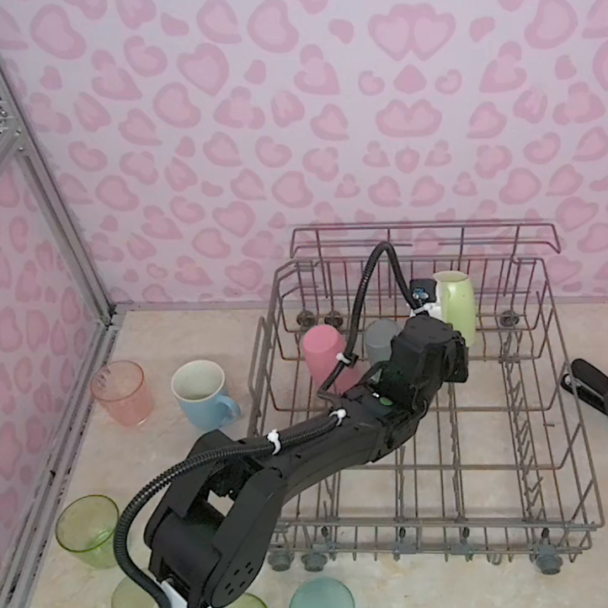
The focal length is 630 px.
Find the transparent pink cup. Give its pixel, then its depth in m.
(130, 393), 0.991 m
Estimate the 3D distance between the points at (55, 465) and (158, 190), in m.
0.49
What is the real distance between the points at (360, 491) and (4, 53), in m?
0.82
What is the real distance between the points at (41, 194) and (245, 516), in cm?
78.2
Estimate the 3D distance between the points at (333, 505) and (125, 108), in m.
0.68
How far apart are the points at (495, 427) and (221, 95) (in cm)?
68.2
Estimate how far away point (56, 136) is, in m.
0.99
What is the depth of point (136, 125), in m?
0.98
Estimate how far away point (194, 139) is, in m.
1.00
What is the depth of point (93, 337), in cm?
124.2
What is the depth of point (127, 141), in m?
1.00
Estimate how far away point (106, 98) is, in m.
0.95
